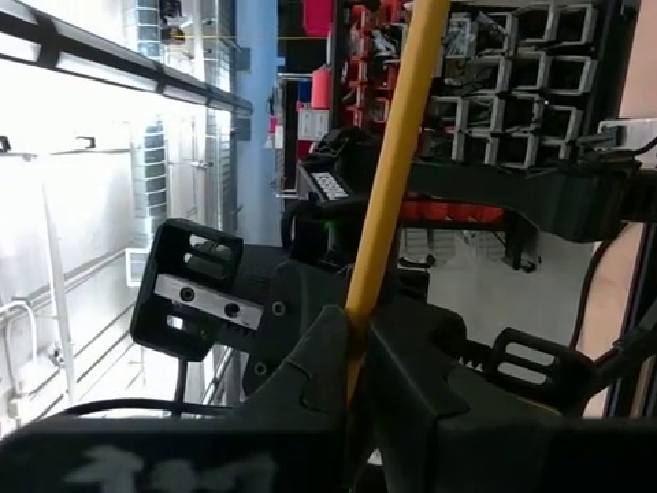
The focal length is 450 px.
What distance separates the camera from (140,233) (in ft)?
12.33

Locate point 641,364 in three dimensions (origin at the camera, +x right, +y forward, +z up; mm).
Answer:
(365, 526, -139)

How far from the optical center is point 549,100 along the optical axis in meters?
1.89

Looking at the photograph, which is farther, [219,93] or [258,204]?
[258,204]

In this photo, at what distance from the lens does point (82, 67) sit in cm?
197.9

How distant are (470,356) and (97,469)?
164 mm

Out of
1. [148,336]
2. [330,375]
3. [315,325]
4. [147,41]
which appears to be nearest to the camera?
[330,375]

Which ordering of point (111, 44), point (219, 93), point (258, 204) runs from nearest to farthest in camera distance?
1. point (111, 44)
2. point (219, 93)
3. point (258, 204)

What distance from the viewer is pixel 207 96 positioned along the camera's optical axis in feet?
12.39

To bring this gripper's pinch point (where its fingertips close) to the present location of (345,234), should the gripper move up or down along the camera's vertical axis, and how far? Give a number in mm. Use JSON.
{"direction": "up", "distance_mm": 27}

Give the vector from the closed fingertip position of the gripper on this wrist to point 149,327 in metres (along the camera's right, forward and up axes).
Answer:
(-0.083, 0.078, -0.016)

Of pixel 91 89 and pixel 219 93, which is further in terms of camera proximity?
pixel 219 93

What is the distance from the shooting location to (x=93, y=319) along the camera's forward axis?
3.40m

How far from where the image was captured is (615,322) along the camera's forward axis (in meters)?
0.59

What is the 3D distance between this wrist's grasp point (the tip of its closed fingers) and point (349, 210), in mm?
199

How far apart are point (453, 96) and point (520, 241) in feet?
3.28

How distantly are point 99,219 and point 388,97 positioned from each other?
2498mm

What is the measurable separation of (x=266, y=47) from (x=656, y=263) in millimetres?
4540

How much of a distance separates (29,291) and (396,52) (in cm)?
258.9

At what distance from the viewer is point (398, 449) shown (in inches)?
2.92

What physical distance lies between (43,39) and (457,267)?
333.1 cm

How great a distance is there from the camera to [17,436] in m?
0.03

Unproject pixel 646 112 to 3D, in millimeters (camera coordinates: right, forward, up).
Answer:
(384, 547, 161)

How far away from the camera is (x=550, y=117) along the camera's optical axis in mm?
1913

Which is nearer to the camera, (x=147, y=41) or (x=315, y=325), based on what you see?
(x=315, y=325)

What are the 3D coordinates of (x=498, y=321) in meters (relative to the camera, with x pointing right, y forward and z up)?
(1.138, 3.001, -0.501)

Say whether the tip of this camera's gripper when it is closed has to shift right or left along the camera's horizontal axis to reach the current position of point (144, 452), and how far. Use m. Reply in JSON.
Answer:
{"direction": "left", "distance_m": 0.021}
